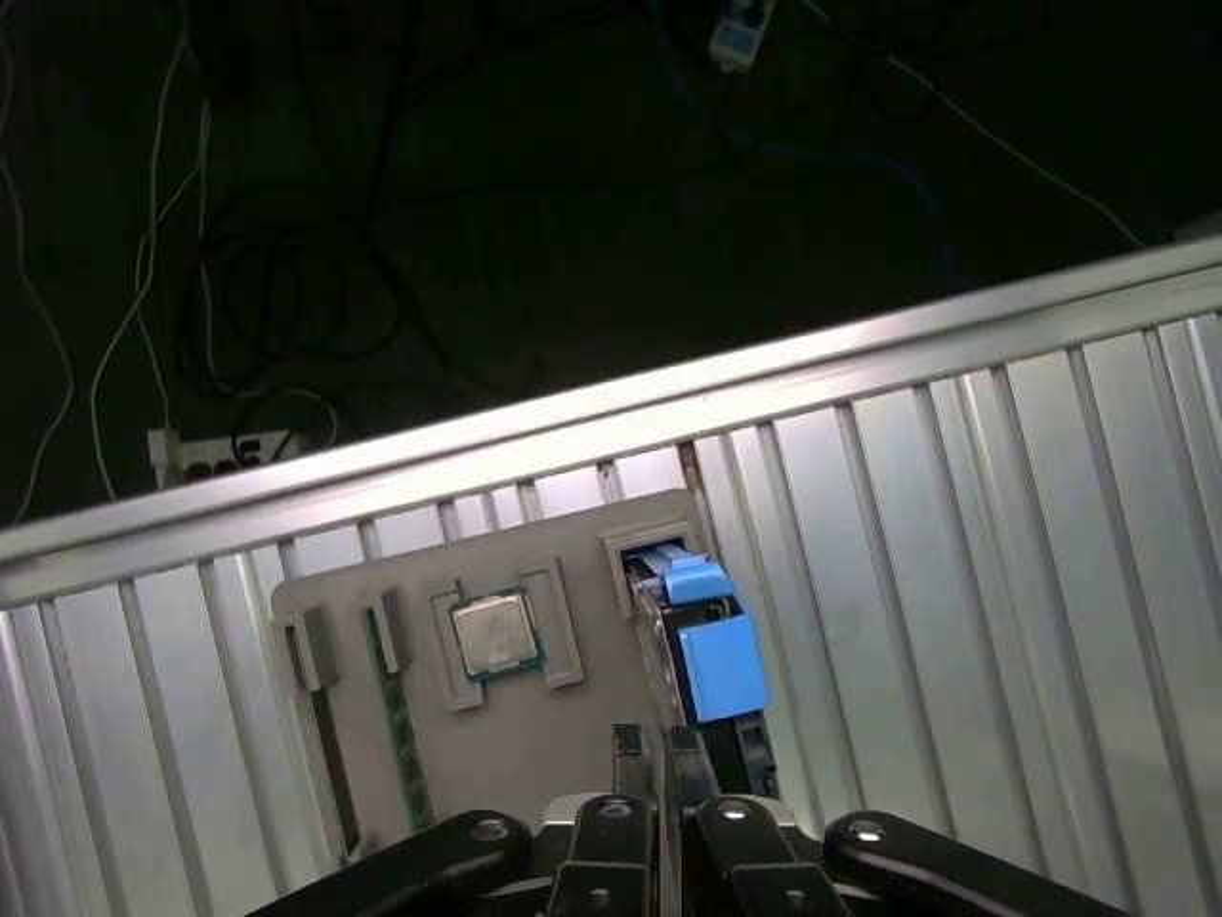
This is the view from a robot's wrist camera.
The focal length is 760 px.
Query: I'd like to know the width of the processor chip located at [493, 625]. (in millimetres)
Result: around 35 millimetres
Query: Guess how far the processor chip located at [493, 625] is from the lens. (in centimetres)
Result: around 34.6 centimetres
